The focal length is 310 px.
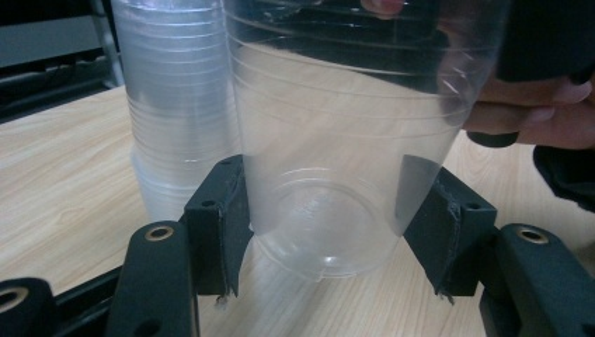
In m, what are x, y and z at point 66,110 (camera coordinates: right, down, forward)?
(-0.291, -0.074, 0.380)

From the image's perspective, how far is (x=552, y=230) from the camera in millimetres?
289

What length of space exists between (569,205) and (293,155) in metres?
0.384

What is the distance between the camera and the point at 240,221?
0.291ft

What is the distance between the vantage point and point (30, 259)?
0.218 m

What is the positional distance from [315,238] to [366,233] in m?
0.015

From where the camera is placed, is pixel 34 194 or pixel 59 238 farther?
pixel 34 194

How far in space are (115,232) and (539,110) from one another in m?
0.286

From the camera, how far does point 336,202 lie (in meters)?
0.081

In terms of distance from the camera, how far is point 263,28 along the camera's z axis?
0.060 meters

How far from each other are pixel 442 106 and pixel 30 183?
1.145ft

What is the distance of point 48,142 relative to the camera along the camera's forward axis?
0.325 meters

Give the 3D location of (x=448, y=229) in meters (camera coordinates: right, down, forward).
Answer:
(0.039, 0.016, 0.079)

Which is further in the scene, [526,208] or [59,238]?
[526,208]

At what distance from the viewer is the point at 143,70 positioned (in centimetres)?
13.4

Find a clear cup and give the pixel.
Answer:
(337, 156)

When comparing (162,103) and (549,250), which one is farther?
(162,103)

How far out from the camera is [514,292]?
6.0 centimetres
